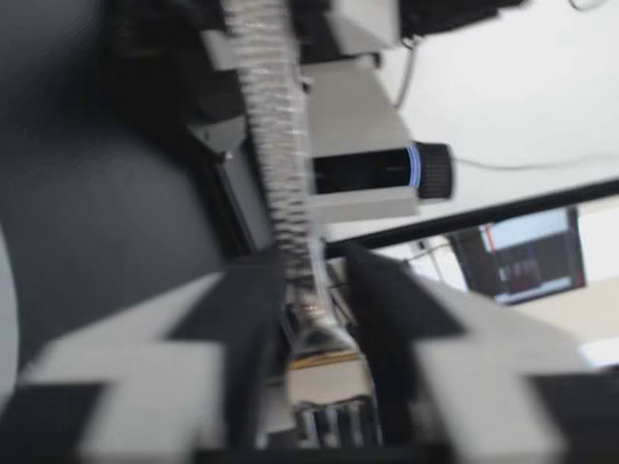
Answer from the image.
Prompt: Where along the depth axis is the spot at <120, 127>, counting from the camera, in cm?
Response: I'd estimate 51.1 cm.

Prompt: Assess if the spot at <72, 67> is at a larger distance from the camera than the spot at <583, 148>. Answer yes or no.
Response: no

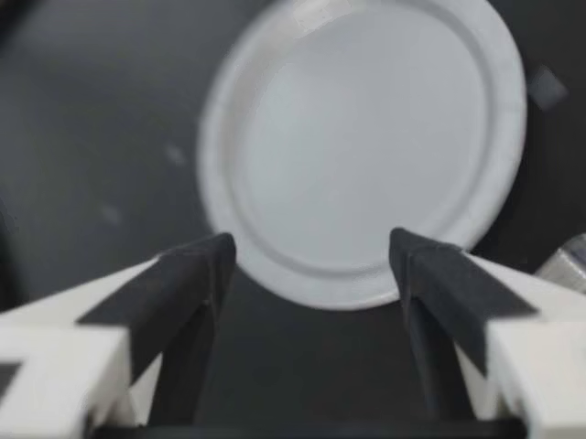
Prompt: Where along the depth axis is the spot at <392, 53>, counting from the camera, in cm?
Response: I'd estimate 42.4 cm.

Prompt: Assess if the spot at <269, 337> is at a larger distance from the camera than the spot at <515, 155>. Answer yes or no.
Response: yes

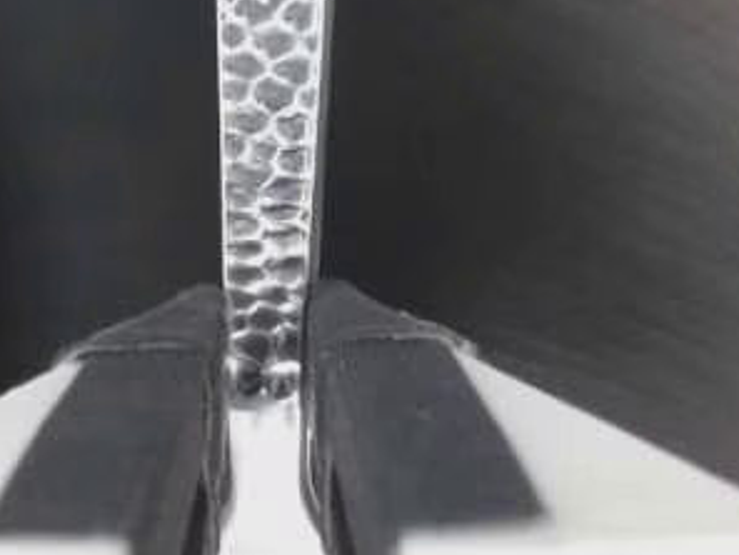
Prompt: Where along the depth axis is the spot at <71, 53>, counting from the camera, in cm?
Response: I'd estimate 19.5 cm.

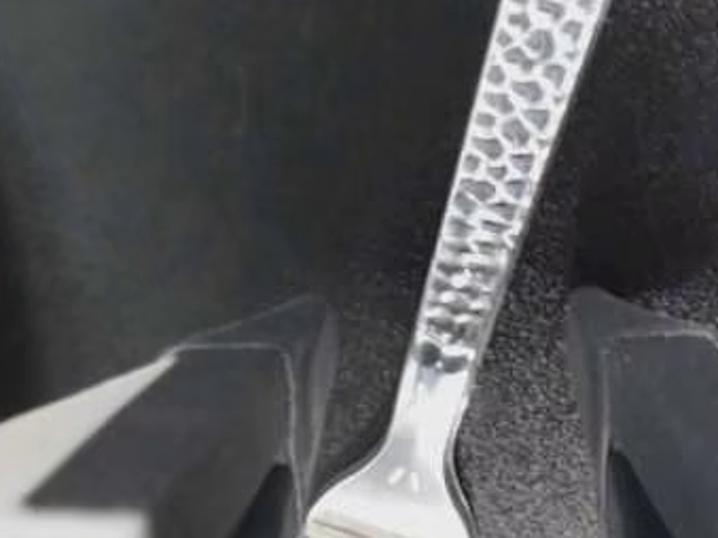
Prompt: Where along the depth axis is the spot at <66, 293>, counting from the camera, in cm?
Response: I'd estimate 18.1 cm.

